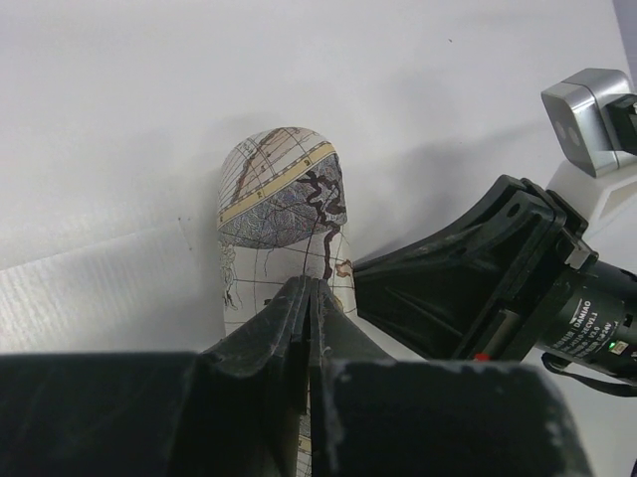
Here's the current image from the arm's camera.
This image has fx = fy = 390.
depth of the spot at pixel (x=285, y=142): 0.163 m
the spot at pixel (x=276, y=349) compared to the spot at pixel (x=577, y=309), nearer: The spot at pixel (x=276, y=349)
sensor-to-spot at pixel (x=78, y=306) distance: 0.178 m
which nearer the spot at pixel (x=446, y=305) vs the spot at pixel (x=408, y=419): The spot at pixel (x=408, y=419)
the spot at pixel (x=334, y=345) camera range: 0.082 m
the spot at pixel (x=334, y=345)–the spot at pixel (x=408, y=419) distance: 0.053 m
